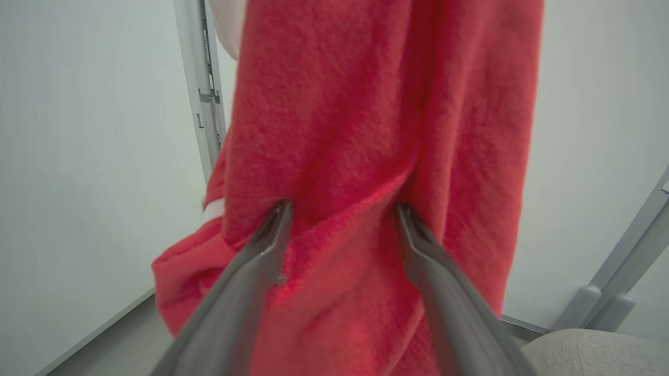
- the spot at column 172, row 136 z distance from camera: 57.7 cm
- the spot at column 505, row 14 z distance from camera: 8.3 cm
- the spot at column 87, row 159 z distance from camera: 43.7 cm
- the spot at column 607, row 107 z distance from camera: 41.0 cm
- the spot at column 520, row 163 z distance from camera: 10.0 cm
